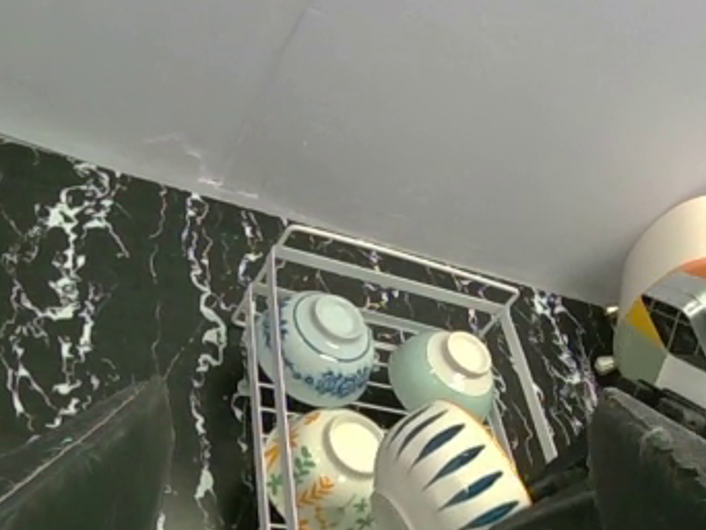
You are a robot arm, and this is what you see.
[request] Looking at the image, how far left or right of the fingertips is the cream bowl at pixel 446,479?
[reply] Right by 30 mm
[request] Given the gripper's current pointing direction, how far ahead of the fingertips is the cream bowl at pixel 446,479?
[reply] About 103 mm
